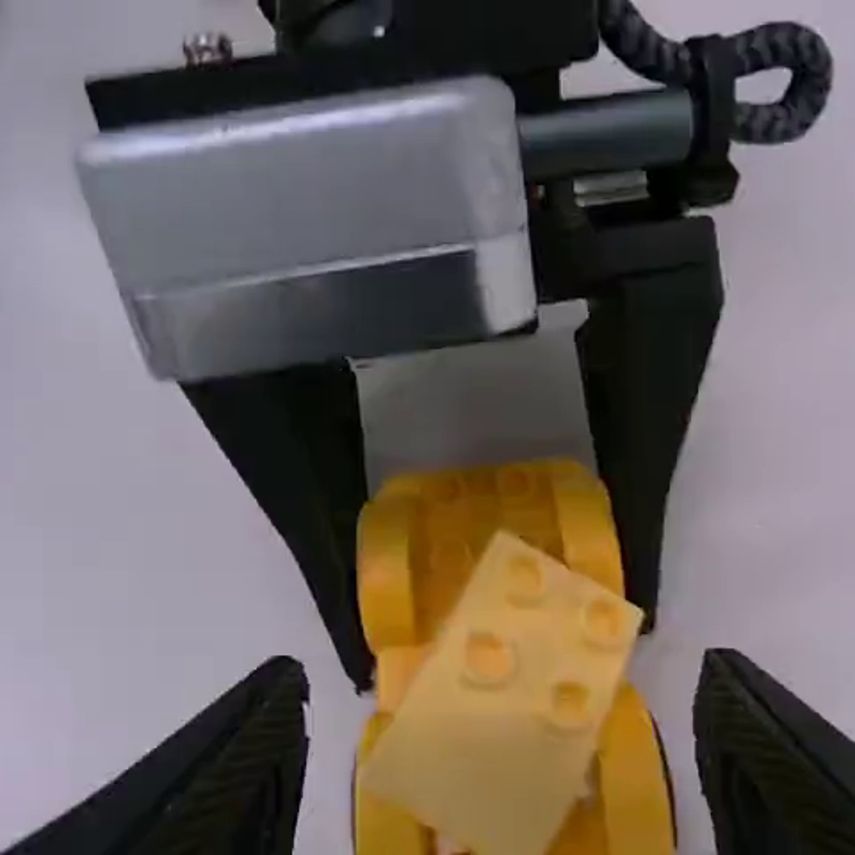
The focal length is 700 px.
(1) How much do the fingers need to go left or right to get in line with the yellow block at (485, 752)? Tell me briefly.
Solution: Just about 0.003 meters to the left.
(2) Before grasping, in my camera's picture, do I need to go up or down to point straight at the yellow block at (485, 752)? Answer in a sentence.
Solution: The answer is down.
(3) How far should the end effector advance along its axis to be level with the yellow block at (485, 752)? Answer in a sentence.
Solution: It's 0.011 meters.
